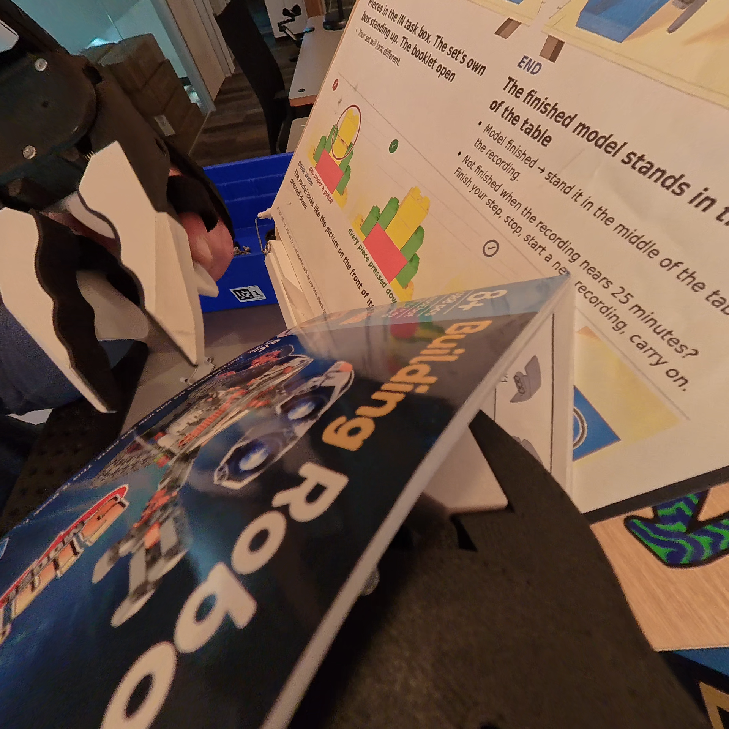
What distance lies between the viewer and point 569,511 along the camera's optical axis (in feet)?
0.207

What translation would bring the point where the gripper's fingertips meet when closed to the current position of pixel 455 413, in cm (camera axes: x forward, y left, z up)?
(-10.0, -1.5, -2.3)

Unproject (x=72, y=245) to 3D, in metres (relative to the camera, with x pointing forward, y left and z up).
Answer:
(0.144, 0.137, 0.056)

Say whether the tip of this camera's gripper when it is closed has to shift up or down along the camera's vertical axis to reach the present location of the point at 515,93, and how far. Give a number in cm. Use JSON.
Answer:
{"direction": "up", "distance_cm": 8.6}

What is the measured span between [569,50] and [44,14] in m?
3.457

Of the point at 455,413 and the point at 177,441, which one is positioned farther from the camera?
the point at 177,441

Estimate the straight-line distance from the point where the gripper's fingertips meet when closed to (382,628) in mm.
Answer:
121

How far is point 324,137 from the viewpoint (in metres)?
0.211

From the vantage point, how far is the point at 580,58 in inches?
3.89

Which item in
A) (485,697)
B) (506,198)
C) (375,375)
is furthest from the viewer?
(506,198)

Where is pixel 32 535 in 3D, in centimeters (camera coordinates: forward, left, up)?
(7.9, 8.6, -4.4)

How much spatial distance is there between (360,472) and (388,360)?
1.46 inches

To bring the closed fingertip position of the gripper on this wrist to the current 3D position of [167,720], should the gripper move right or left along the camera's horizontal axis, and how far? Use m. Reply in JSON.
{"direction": "left", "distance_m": 0.022}

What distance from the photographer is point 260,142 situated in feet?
9.935

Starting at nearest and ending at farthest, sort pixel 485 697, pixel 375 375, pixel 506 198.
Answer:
pixel 485 697
pixel 375 375
pixel 506 198

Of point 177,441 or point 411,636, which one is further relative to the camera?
point 177,441

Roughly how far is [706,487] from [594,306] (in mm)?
53

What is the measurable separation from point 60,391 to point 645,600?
514 mm

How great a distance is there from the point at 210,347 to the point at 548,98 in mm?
438

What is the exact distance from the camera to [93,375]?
128 millimetres

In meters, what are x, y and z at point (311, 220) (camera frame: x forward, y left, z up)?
(0.218, 0.037, 0.102)

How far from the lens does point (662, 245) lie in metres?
0.082

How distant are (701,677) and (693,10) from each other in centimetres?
18.6

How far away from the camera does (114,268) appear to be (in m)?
0.169

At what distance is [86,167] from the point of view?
0.447ft

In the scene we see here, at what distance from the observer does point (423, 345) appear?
0.081m

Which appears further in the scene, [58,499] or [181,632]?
[58,499]
